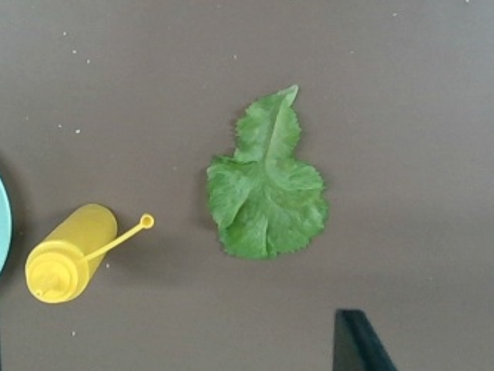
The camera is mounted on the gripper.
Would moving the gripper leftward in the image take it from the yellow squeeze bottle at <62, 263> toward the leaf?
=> no
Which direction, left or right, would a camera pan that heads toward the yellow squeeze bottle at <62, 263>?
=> left
